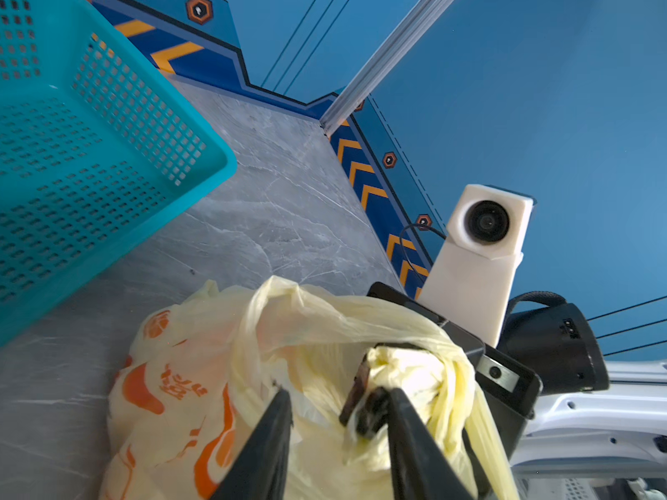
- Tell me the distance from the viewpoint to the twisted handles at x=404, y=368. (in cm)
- approx. 10.1 centimeters
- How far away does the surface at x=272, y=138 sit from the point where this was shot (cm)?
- approx. 64.2 centimeters
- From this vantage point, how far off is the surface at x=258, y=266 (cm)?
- approx. 46.1 centimeters
